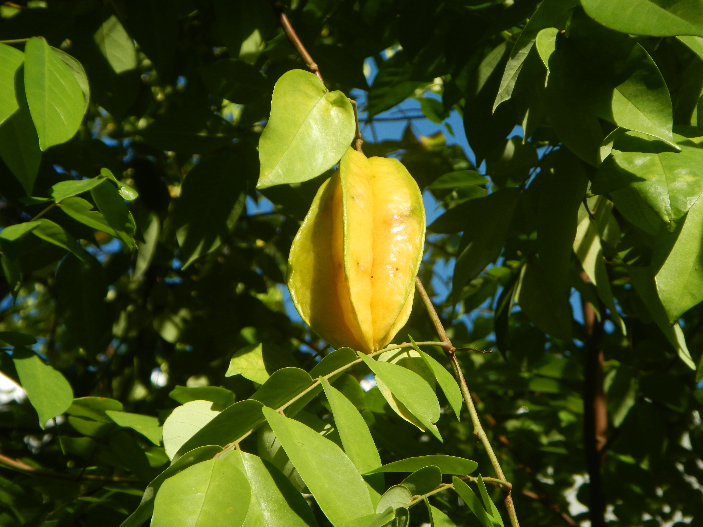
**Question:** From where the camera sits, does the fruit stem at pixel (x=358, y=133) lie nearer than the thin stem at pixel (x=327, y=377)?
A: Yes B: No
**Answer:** B

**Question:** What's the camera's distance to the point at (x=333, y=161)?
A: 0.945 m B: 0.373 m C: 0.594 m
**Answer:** B

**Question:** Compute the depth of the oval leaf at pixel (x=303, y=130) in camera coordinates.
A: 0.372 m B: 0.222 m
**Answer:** A

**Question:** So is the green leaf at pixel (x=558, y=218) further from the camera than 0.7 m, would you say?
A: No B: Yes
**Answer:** A

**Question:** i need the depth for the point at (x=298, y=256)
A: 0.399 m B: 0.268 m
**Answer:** A

